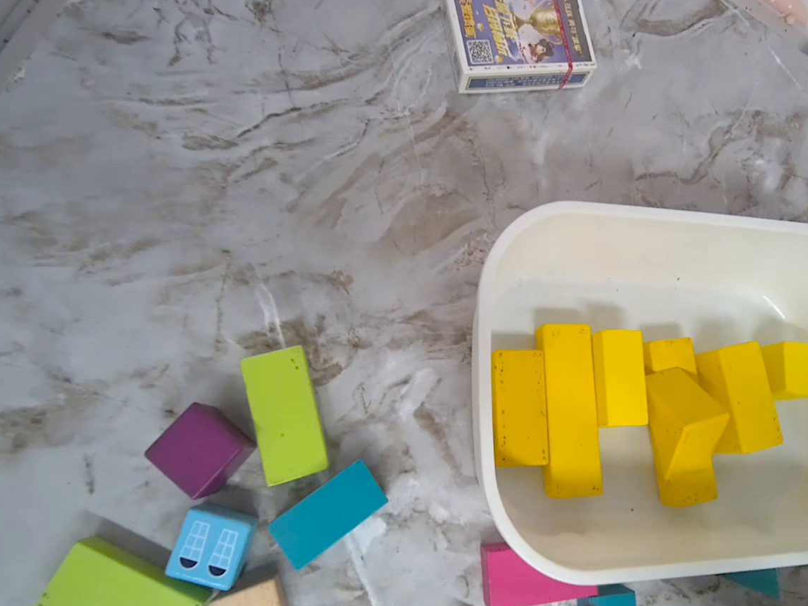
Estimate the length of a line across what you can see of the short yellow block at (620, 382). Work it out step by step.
True size ≈ 4.8 cm
Edges: (617, 330), (623, 425)
Size in the image = sqrt((623 - 617)^2 + (425 - 330)^2) = 95 px
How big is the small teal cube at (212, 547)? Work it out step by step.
True size ≈ 2.9 cm
Edges: (179, 536), (245, 558)
Size in the image = sqrt((245 - 179)^2 + (558 - 536)^2) = 70 px
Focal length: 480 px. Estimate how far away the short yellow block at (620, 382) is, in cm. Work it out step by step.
Distance = focal length * true size / size in the image = 480 * 4.8 / 95 = 24.3 cm
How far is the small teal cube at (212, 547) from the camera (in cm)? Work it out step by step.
Distance = focal length * true size / size in the image = 480 * 2.9 / 70 = 19.9 cm
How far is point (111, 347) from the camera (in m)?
0.231
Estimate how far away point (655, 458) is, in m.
0.276
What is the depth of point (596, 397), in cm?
26.0
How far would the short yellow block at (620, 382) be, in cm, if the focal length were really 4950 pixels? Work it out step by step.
Distance = focal length * true size / size in the image = 4950 * 4.8 / 95 = 250.1 cm
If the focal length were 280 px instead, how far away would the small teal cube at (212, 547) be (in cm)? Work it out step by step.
Distance = focal length * true size / size in the image = 280 * 2.9 / 70 = 11.6 cm
